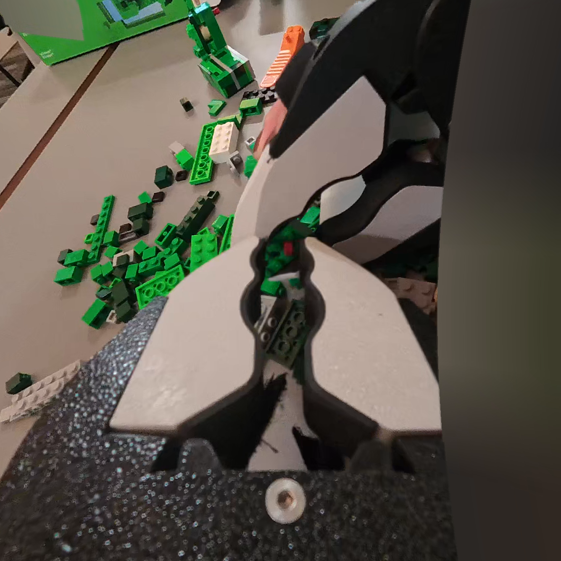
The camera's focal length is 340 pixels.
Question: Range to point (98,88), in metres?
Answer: 0.393 m

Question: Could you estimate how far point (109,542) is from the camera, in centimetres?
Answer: 4.7 cm

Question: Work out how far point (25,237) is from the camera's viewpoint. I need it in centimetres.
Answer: 29.3 cm

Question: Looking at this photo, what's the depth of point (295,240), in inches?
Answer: 5.9 in

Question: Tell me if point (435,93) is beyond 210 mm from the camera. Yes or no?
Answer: no

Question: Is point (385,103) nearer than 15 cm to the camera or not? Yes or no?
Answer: yes

